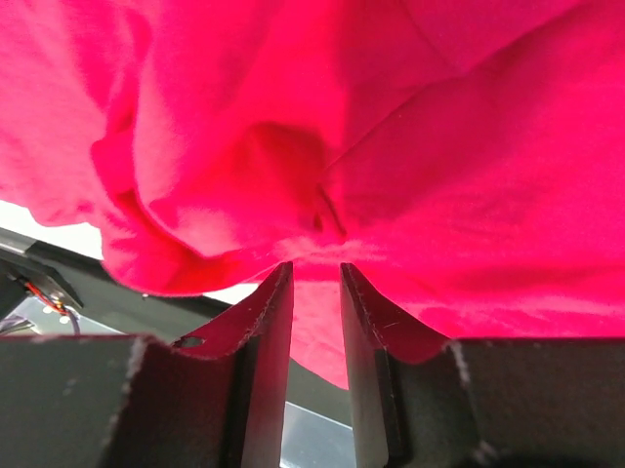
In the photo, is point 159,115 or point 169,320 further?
point 169,320

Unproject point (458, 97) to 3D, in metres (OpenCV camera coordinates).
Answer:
(0.040, -0.042, 0.108)

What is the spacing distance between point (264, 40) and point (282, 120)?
26mm

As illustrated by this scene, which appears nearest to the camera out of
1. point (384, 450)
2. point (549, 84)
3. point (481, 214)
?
point (384, 450)

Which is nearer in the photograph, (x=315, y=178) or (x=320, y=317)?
(x=315, y=178)

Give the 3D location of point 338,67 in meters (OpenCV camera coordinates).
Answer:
(0.006, -0.051, 0.111)

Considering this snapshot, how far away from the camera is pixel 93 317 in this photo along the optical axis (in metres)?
0.464

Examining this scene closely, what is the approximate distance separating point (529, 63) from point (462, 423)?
9.5cm

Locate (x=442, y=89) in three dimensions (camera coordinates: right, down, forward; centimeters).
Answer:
(3.6, -4.4, 10.8)

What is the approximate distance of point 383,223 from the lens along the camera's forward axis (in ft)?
0.477

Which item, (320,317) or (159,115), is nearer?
(159,115)

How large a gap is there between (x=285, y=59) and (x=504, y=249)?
0.094 metres

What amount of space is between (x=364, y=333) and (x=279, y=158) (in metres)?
0.073

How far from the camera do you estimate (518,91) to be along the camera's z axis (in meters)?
0.100

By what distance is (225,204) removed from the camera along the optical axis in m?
0.135

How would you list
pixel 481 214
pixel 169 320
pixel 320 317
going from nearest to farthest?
1. pixel 481 214
2. pixel 320 317
3. pixel 169 320

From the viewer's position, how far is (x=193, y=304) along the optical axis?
1.079 feet

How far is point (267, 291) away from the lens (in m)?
0.121

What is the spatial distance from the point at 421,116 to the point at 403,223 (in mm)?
41

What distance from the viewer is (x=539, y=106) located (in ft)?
0.328

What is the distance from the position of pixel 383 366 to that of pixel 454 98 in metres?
0.082

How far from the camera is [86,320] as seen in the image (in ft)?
1.606

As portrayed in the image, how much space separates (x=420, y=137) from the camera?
121mm
